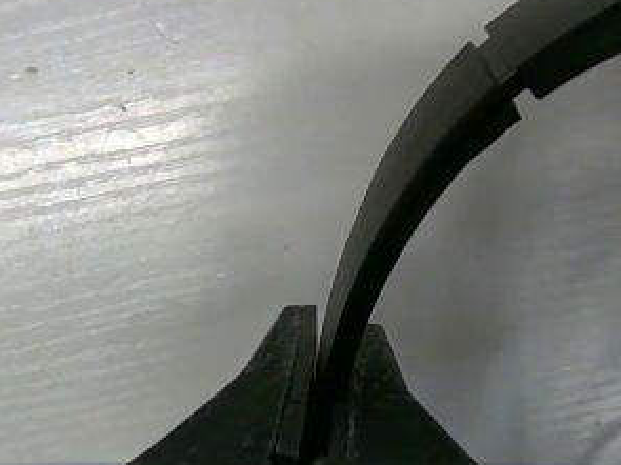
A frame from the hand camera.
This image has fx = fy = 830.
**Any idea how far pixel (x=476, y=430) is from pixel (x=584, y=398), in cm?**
Estimated: 2.6 cm.

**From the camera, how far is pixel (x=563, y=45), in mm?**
Estimated at 88 mm.

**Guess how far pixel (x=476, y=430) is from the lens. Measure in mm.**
About 189 mm.

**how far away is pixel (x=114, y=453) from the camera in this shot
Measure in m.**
0.186 m or so.

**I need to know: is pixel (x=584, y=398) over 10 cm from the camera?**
Yep

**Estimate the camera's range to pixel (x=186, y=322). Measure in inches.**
Its depth is about 7.2 in.

